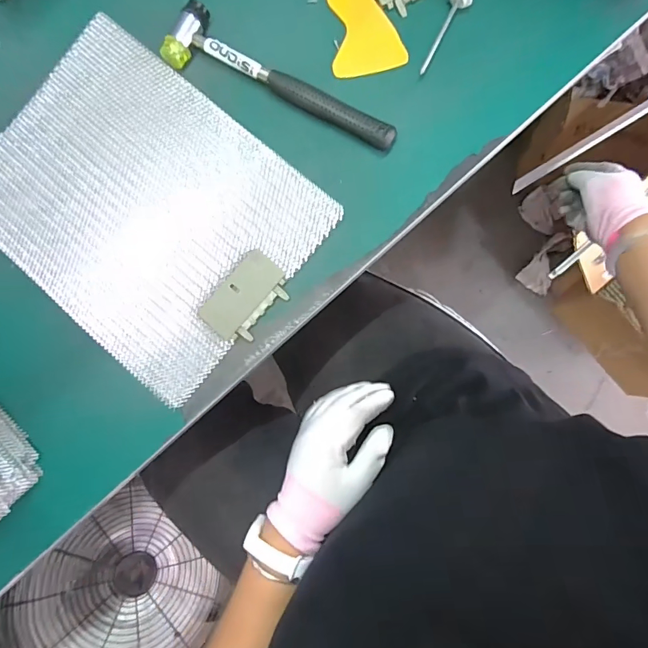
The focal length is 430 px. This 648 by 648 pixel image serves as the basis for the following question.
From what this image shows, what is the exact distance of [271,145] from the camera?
420mm

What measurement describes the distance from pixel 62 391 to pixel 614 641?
606 mm

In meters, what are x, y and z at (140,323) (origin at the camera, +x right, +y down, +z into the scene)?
(-0.177, 0.000, 0.414)

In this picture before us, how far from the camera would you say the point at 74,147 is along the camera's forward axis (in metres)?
0.440

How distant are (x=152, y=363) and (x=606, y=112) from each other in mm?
992

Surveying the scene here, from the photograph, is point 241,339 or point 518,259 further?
point 518,259

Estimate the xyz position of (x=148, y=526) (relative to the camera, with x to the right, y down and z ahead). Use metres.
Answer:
(-0.369, 0.425, 0.884)

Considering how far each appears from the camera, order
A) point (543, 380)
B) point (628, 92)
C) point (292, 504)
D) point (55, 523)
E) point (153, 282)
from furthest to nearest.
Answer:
point (543, 380) > point (628, 92) > point (55, 523) > point (153, 282) > point (292, 504)

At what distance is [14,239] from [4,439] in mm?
196

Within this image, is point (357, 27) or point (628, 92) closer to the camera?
point (357, 27)

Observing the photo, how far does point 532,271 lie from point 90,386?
98.0 centimetres

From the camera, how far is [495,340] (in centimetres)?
110.6

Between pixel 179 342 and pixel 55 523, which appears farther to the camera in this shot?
pixel 55 523

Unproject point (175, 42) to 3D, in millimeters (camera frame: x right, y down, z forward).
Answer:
(-144, -272, 423)

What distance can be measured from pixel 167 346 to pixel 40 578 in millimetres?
651

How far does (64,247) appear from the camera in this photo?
0.428m

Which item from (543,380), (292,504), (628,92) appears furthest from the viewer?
(543,380)

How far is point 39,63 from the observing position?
0.464m

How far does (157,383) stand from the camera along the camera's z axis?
405 mm

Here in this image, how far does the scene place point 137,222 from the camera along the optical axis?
1.416ft

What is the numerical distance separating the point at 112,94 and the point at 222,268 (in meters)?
0.215

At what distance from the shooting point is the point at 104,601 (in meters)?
0.789

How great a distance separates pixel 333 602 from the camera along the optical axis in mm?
281
